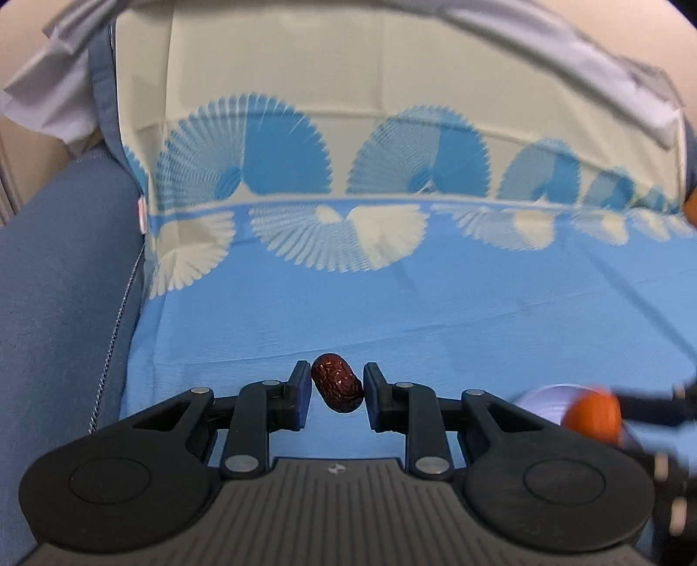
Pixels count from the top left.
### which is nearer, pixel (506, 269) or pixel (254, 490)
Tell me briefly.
Should be pixel (254, 490).

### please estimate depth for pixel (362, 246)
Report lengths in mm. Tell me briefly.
467mm.

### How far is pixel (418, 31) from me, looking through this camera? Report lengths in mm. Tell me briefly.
It's about 379mm away.

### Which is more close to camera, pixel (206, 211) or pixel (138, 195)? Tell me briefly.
pixel (138, 195)

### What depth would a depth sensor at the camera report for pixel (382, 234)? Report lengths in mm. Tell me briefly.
I'd say 484mm.

